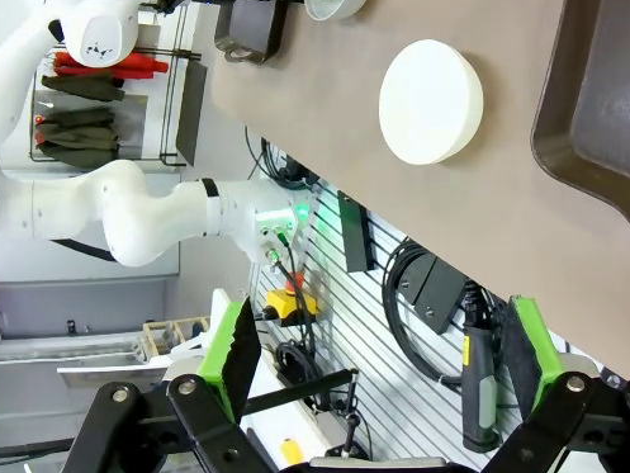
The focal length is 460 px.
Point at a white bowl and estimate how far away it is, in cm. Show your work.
Location: (432, 99)
Opposite edges: (430, 39), (430, 162)
Span in the image = 162 − 39 = 123 px
Actual span ≈ 10.9 cm
Depth = focal length × actual span ÷ span in the image = 460 × 10.9 ÷ 123 = 40.8 cm
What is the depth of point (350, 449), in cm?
74.4
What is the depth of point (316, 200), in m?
0.899
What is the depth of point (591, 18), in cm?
31.5
